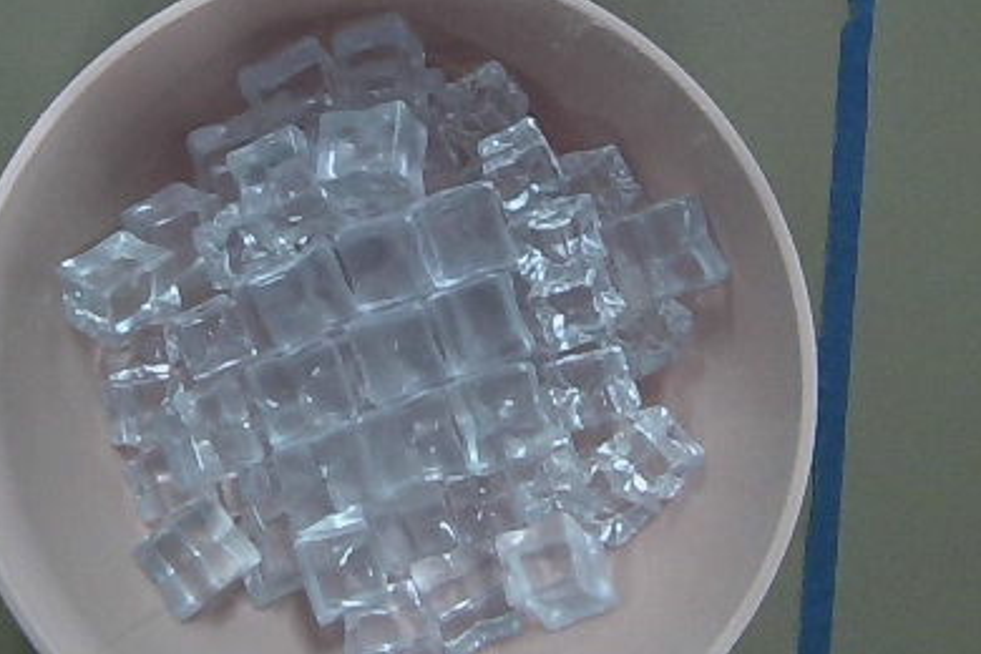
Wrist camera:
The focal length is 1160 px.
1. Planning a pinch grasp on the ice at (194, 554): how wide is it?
My estimate is 1.0 inches.
